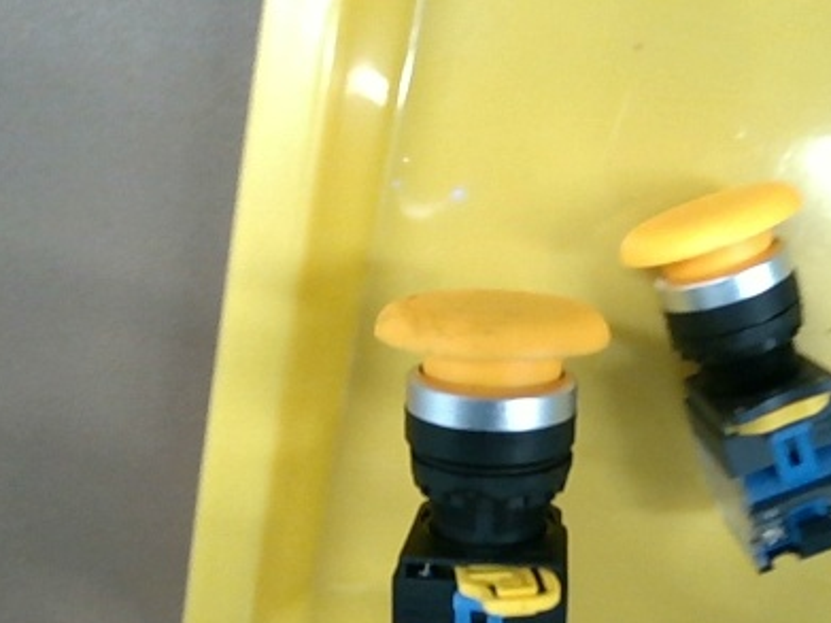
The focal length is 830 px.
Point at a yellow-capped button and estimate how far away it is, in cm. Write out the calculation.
Location: (481, 341)
Opposite edges: (387, 342), (606, 342)
Size in pixels = 606 − 387 = 219 px
Actual size ≈ 3.6 cm
Distance from the camera = focal length × actual size ÷ size in pixels = 830 × 3.6 ÷ 219 = 13.6 cm
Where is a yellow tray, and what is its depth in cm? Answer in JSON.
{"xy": [500, 77], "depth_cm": 18.0}
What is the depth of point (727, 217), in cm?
16.1
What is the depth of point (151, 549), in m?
0.207
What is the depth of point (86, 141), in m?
0.178
